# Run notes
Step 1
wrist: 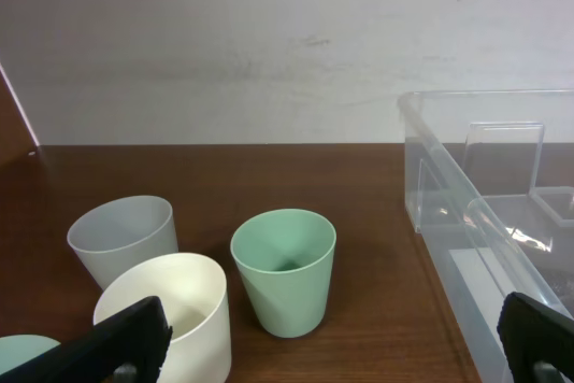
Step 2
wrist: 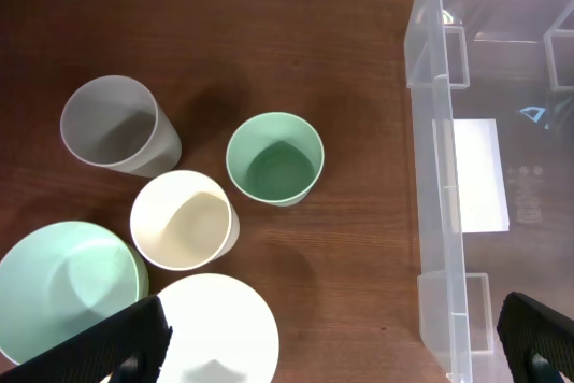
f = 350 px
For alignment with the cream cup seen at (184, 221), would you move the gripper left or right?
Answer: left
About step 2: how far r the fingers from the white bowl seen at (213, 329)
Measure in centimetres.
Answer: 27.7 cm
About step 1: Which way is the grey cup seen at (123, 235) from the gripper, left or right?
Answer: left
